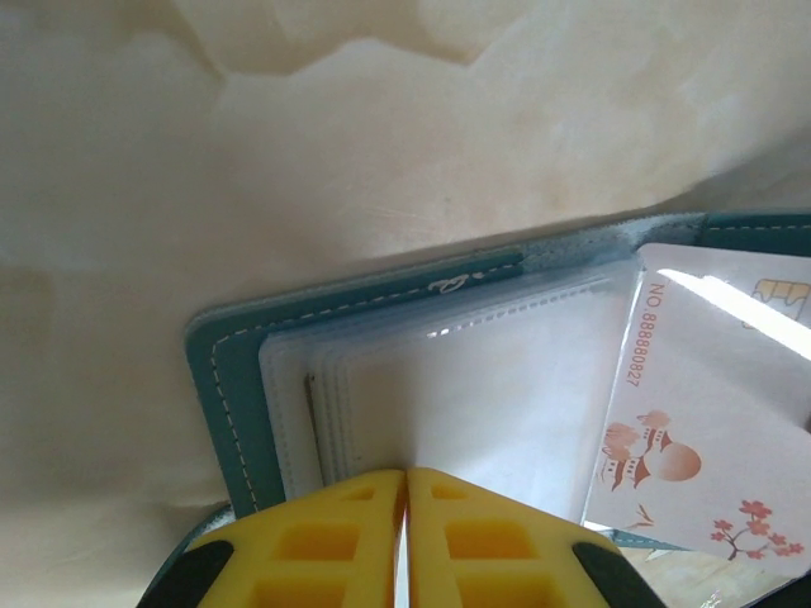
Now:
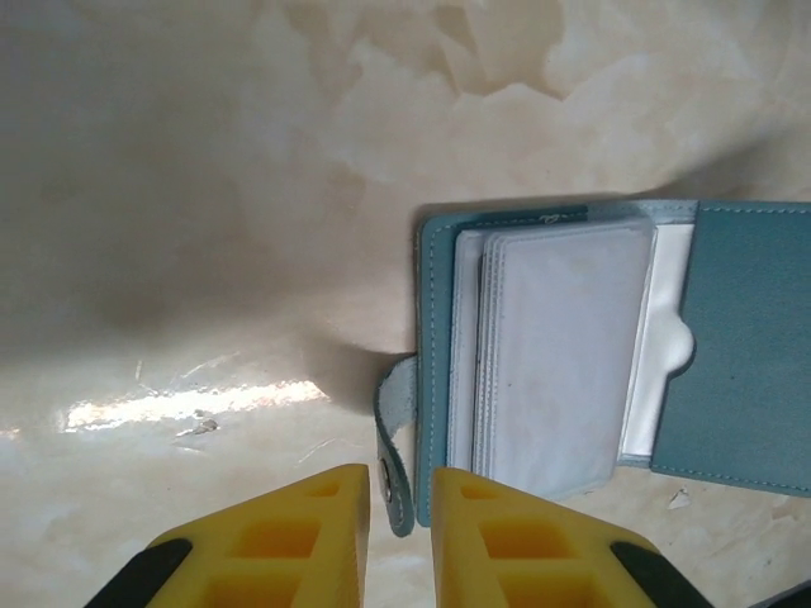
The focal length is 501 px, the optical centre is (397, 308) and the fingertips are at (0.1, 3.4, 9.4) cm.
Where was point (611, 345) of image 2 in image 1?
[559, 451]
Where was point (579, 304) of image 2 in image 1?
[502, 415]
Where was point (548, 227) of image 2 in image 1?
[442, 303]
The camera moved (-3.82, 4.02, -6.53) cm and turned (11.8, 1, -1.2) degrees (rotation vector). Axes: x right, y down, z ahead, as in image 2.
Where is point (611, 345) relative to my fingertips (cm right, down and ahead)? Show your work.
Same point in image 1: (559, 451)
Lens distortion: small
Corrected for the turn = (559, 451) rotated by (-11.8, -1, 1.2) degrees = (559, 574)
Parallax in y = 574 - 345 = 229 px
Pixels from centre = 574 - 308 = 266 px
Depth = (focal length * move down - pixels from centre * move ahead) / parallax = (501 * 4.02 - 266 * (-6.53)) / 229 = (2014.02 - (-1736.98)) / 229 = 3751 / 229 = 16.4 cm
Right of the camera = (x - centre x) * depth / focal length = (611 - 397) * 16.4 / 501 = 7.0 cm
Down from the camera = (y - centre y) * depth / focal length = (345 - 308) * 16.4 / 501 = 1.2 cm
Offset = (right, down, depth) - fingertips = (7.0, 1.2, 16.4) - (0.1, 3.4, 9.4) = (6.9, -2.2, 7.0) cm
Between the fingers? no
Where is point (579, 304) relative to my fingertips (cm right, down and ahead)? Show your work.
Same point in image 1: (502, 415)
Lens distortion: small
Corrected for the turn = (502, 415) rotated by (-11.8, -1, 1.2) degrees = (496, 531)
Parallax in y = 531 - 304 = 227 px
Pixels from centre = 531 - 308 = 223 px
Depth = (focal length * move down - pixels from centre * move ahead) / parallax = (501 * 4.02 - 223 * (-6.53)) / 227 = (2014.02 - (-1456.19)) / 227 = 3470.21 / 227 = 15.3 cm
Right of the camera = (x - centre x) * depth / focal length = (579 - 397) * 15.3 / 501 = 5.6 cm
Down from the camera = (y - centre y) * depth / focal length = (304 - 308) * 15.3 / 501 = -0.1 cm
Offset = (right, down, depth) - fingertips = (5.6, -0.1, 15.3) - (0.1, 3.4, 9.4) = (5.5, -3.5, 5.9) cm
Between the fingers? no
